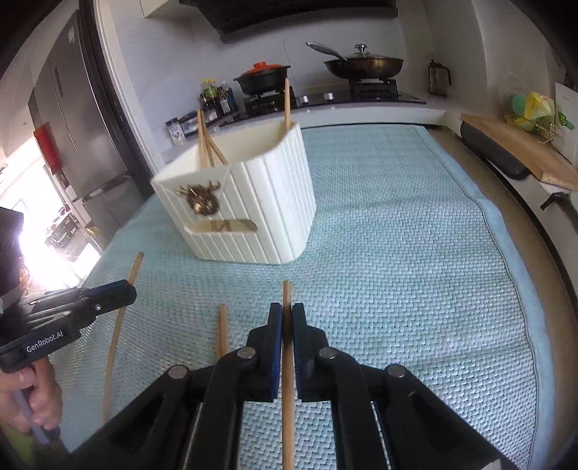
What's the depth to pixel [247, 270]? 24.9 centimetres
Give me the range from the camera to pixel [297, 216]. 22.7 centimetres
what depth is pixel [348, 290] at 19.8 centimetres
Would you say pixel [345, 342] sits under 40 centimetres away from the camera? Yes
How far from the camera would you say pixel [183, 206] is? 21.7 centimetres
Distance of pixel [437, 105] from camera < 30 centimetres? No
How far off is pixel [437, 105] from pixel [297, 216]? 67.2 centimetres
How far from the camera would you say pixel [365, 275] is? 20.4 centimetres
